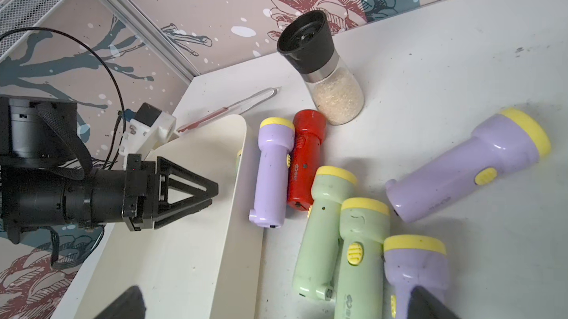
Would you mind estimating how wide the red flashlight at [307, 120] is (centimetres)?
~3.7 cm.

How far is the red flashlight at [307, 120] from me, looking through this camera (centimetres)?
~34.7 cm.

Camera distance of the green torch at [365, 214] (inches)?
~9.3 in.

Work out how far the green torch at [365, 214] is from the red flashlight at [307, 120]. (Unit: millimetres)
~148 mm.

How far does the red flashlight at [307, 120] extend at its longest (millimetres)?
~122 mm.

